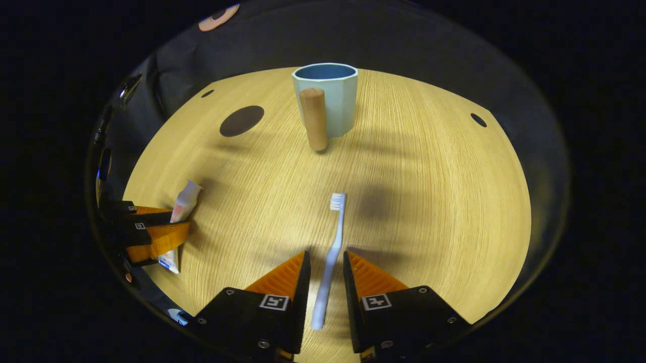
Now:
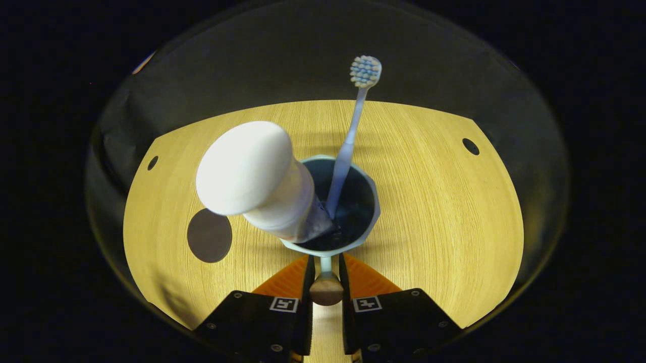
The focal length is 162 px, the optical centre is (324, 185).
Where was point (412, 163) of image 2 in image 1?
[412, 107]
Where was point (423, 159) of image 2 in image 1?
[423, 108]
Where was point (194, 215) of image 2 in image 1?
[232, 112]
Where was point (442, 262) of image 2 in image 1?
[429, 175]
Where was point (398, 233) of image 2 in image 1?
[386, 135]
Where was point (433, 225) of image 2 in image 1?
[422, 142]
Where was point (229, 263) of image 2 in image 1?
[248, 134]
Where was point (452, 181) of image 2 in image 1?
[448, 128]
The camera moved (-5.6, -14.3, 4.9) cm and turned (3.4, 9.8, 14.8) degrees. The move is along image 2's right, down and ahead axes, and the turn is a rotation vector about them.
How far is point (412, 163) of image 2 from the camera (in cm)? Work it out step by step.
Match in image 1: (412, 107)
Lens distortion: too large to triangulate
Depth ≈ 21.6 cm
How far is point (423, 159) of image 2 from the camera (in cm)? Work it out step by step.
Match in image 1: (423, 108)
Lens distortion: too large to triangulate
Depth ≈ 21.9 cm
